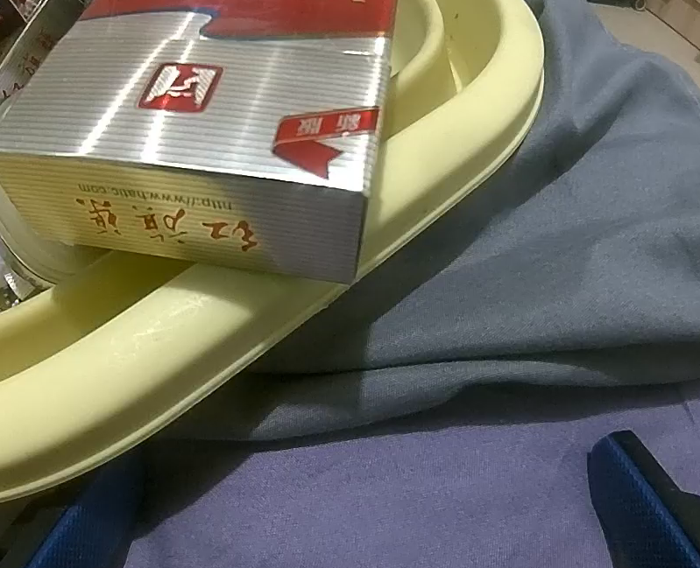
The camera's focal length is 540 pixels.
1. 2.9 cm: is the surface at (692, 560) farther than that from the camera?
yes
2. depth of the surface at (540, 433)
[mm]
About 120 mm from the camera.
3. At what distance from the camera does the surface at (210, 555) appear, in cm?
Depth: 10.0 cm.
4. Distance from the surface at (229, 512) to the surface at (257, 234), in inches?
Just about 2.6 in.
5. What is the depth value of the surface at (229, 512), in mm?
Its depth is about 106 mm.
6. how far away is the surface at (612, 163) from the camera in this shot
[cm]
Somewhere near 15.1 cm.
